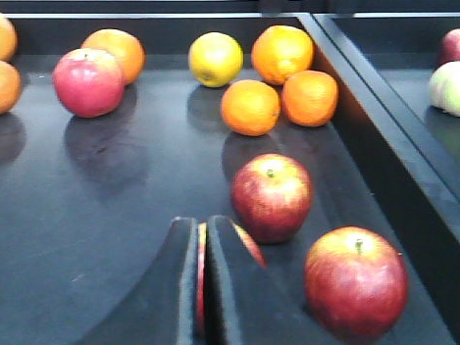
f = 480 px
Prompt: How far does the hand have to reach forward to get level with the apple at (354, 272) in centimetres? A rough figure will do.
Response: 18

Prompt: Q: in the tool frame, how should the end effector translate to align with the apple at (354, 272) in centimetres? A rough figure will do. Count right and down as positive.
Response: +11, +14

